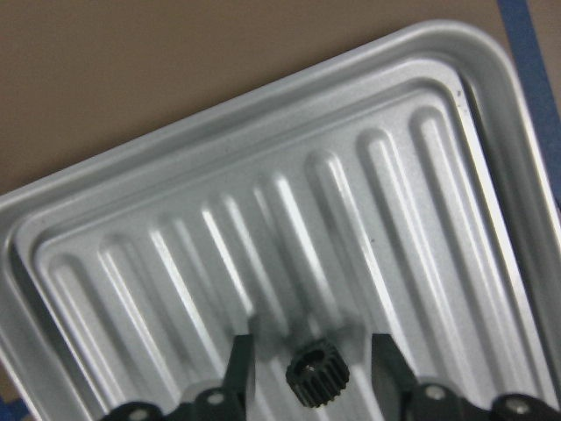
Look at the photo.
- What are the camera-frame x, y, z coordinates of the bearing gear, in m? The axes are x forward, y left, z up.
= (0.141, -0.012, -0.057)
